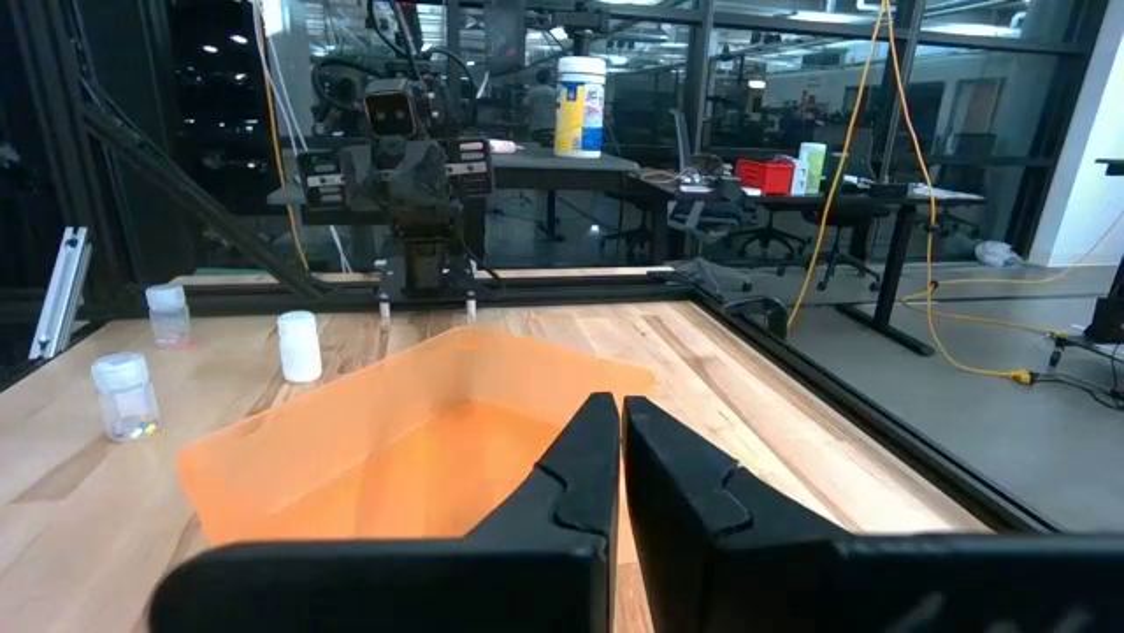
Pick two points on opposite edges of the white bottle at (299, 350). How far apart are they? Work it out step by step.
True size: about 6.7 cm
Endpoints: (296, 311), (303, 383)
Apparent size = sqrt((303 - 296)^2 + (383 - 311)^2) = 72 px
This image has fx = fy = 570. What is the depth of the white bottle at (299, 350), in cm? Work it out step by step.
Distance = focal length * true size / apparent size = 570 * 6.7 / 72 = 53.0 cm
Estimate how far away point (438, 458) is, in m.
0.415
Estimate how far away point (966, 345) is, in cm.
298.4
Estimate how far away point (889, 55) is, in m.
3.437
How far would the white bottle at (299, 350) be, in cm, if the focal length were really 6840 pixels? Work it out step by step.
Distance = focal length * true size / apparent size = 6840 * 6.7 / 72 = 636.5 cm
